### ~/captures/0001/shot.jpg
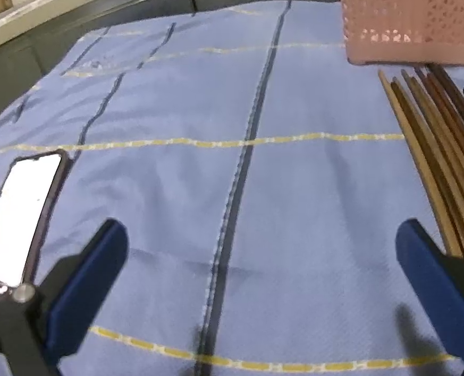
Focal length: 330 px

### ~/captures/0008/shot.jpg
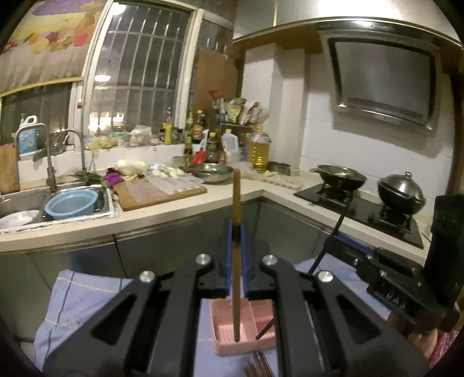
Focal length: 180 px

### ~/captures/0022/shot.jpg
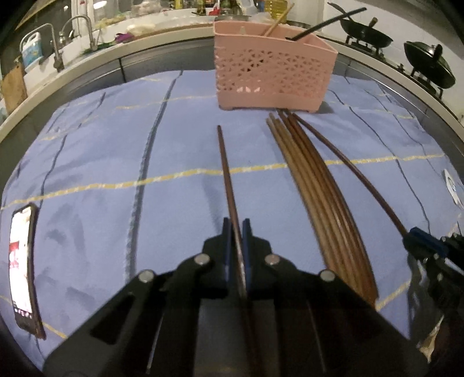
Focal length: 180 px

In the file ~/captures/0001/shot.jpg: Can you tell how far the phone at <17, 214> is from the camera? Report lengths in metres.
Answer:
roughly 0.236 m
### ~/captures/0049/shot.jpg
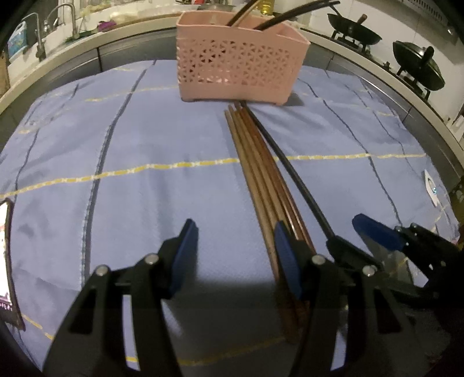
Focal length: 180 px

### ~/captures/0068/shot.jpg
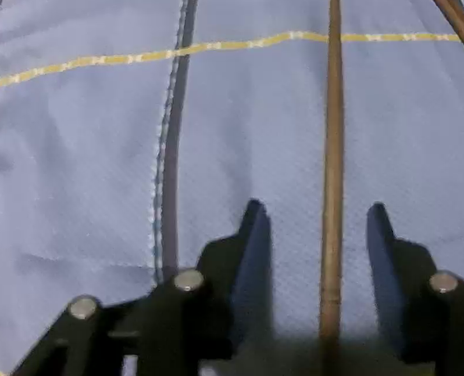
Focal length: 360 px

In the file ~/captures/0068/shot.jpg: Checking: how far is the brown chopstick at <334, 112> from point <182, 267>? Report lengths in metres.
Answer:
roughly 0.086 m
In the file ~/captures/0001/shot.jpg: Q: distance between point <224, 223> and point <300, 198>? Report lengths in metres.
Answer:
roughly 0.049 m
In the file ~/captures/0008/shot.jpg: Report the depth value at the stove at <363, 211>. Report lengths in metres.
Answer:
roughly 0.732 m
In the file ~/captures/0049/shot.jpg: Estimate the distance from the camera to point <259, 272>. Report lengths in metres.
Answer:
roughly 0.114 m
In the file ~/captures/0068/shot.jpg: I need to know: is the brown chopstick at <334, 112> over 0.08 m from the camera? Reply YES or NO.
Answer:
YES
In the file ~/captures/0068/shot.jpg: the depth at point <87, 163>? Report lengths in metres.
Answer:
roughly 0.145 m
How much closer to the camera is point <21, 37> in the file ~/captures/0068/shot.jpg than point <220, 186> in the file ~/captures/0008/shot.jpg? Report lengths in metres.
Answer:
0.724 m
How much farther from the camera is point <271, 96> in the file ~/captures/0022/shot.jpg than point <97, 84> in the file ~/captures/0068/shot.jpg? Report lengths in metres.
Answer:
0.051 m
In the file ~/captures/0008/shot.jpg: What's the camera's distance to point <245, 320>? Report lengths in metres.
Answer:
roughly 0.291 m
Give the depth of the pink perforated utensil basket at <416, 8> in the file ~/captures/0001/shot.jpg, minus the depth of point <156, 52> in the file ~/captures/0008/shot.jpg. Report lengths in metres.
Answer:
-0.754 m
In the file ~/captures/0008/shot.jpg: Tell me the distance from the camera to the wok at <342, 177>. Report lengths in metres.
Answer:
roughly 0.761 m
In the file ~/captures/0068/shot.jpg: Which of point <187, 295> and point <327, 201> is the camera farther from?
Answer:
point <327, 201>
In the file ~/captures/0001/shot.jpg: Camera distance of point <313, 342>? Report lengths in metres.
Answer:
roughly 0.147 m
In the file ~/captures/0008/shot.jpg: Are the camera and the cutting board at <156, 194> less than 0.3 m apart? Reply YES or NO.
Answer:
NO
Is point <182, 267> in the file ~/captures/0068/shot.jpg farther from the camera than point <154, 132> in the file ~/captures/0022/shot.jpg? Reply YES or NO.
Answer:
NO
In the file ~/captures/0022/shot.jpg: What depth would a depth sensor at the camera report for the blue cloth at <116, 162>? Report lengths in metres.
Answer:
roughly 0.158 m
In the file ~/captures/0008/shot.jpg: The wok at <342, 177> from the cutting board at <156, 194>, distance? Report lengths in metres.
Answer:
roughly 0.848 m
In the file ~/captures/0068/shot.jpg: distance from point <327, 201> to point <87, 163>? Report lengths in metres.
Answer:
roughly 0.099 m
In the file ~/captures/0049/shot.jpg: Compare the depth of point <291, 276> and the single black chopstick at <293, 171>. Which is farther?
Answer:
the single black chopstick at <293, 171>
